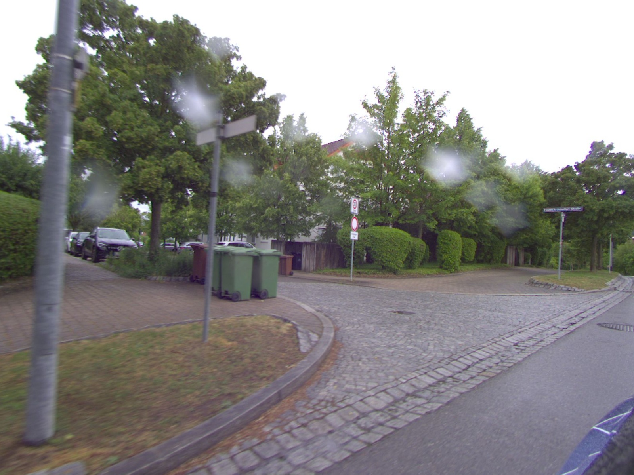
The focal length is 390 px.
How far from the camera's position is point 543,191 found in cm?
2541

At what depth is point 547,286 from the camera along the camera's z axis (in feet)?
48.0

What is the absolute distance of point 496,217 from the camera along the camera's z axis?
2278cm

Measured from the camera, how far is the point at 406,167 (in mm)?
24147

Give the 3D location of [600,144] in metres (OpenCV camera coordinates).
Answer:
(15.73, -4.98, 22.98)

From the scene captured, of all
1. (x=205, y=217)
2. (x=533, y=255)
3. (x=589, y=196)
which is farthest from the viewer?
(x=533, y=255)

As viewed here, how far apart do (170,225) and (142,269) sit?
32.3 metres

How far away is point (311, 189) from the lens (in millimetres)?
25499

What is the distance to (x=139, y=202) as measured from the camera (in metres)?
9.21

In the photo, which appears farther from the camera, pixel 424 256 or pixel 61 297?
pixel 424 256

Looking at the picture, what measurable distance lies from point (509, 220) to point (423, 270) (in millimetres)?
8214

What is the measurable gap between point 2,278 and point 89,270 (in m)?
4.00

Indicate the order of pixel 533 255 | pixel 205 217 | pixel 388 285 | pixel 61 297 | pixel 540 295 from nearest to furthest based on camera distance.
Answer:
pixel 61 297
pixel 540 295
pixel 388 285
pixel 205 217
pixel 533 255

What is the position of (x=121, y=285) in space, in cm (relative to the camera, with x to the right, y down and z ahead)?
(-466, 111, 911)

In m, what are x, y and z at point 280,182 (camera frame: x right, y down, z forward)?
(-2.09, -3.02, 22.13)

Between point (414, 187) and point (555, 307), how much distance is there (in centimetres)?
1136

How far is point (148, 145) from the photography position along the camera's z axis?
30.4 ft

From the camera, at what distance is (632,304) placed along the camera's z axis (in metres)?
10.6

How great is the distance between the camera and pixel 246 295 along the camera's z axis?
8314 millimetres

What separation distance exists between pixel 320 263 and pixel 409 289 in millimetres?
7706

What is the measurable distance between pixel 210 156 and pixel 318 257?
35.3 ft

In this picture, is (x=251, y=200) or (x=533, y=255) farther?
(x=533, y=255)

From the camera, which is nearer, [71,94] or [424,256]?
[71,94]
